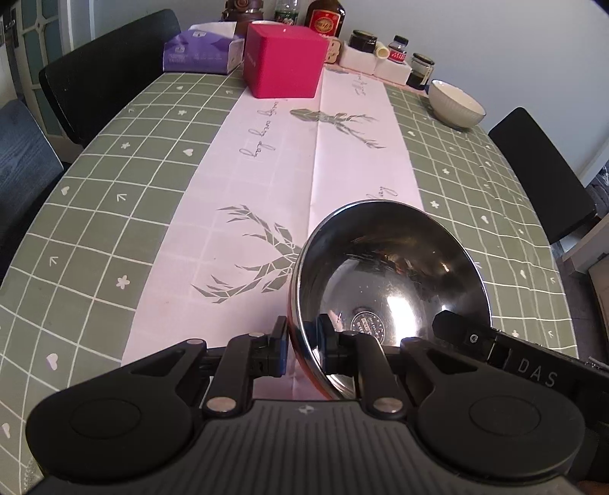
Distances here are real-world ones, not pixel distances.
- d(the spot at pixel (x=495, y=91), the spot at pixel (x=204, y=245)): 974 mm.
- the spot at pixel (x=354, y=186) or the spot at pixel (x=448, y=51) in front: The spot at pixel (x=354, y=186).
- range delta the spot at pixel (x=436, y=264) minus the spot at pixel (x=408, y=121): -321 mm.
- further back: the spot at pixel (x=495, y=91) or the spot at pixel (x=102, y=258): The spot at pixel (x=495, y=91).
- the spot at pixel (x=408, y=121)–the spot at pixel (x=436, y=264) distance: 439 mm.
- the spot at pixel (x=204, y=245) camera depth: 262 mm.
